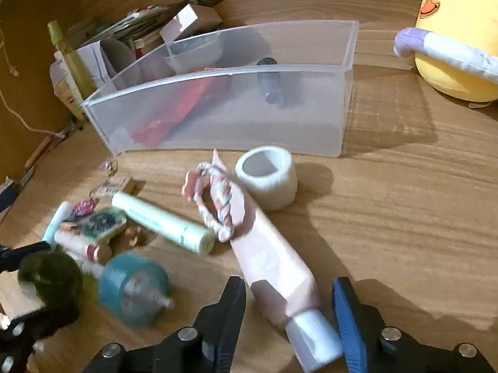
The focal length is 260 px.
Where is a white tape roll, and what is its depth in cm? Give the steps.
Position in the image: (266, 165)
Endpoints: (251, 150), (292, 201)
Span in the image = √((292 - 251)² + (201 - 150)²) = 65 px
Physical span ≈ 4.3 cm
Depth = focal length · physical span / span in the image = 260 · 4.3 / 65 = 17.2 cm
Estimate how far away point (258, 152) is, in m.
0.166
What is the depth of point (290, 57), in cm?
26.9
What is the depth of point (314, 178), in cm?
18.1
